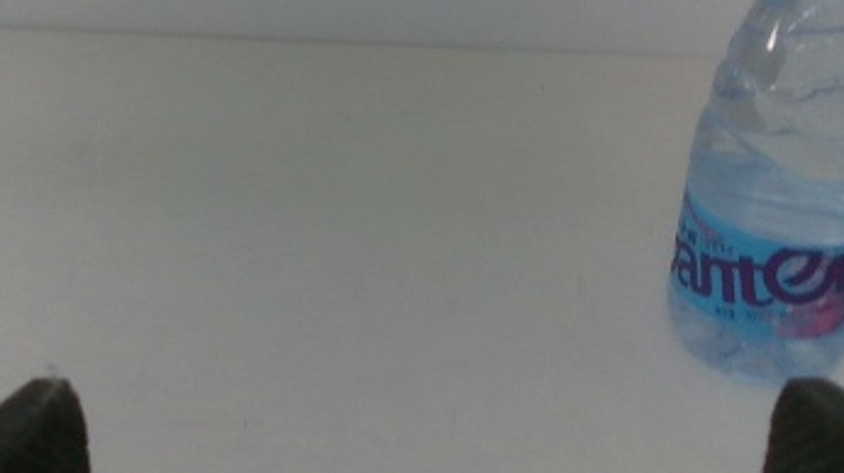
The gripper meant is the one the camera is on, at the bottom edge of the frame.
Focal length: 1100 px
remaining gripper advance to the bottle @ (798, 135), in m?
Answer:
0.231 meters
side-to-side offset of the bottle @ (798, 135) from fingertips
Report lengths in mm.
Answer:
129 millimeters to the right
